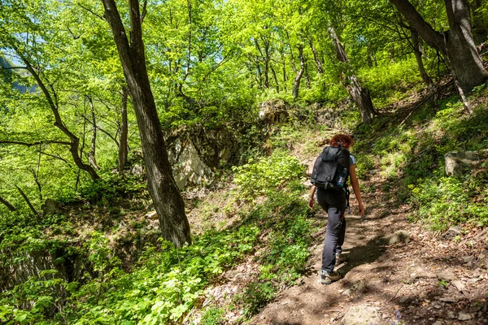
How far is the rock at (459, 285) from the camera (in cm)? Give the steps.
Endpoints: (454, 280), (463, 290)
Real size ≈ 14.7 cm
Size in the image = √((463 - 454)² + (290 - 280)²) = 13 px
Focal length ≈ 240 px
Distance = focal length · real size / size in the image = 240 · 14.7 / 13 = 271.4 cm
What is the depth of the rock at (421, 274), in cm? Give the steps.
Endpoints: (409, 278), (436, 274)
Real size ≈ 32.5 cm
Size in the image = √((436 - 409)² + (278 - 274)²) = 27 px
Distance = focal length · real size / size in the image = 240 · 32.5 / 27 = 288.9 cm
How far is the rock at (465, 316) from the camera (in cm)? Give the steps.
Endpoints: (458, 316), (472, 318)
Real size ≈ 12.6 cm
Size in the image = √((472 - 458)² + (318 - 316)²) = 14 px
Distance = focal length · real size / size in the image = 240 · 12.6 / 14 = 216.0 cm
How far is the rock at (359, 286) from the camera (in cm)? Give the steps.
Endpoints: (351, 286), (367, 286)
Real size ≈ 20.3 cm
Size in the image = 367 - 351 = 16 px
Distance = focal length · real size / size in the image = 240 · 20.3 / 16 = 304.5 cm
